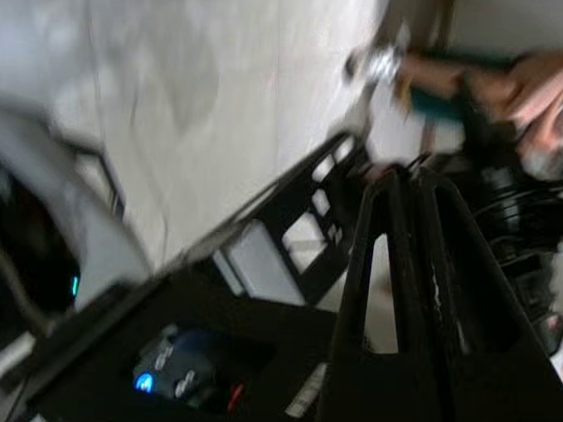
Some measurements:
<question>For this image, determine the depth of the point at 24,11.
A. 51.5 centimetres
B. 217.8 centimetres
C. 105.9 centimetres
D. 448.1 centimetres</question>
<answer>C</answer>
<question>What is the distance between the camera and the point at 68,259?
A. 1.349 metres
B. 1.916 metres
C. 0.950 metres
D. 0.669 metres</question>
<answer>C</answer>
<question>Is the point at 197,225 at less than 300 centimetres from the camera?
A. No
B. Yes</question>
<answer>B</answer>
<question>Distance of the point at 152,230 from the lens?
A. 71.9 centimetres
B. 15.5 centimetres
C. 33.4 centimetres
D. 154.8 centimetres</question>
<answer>D</answer>
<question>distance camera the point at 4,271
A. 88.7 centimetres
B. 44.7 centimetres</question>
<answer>A</answer>
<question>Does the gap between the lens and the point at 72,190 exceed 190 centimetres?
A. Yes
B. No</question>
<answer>B</answer>
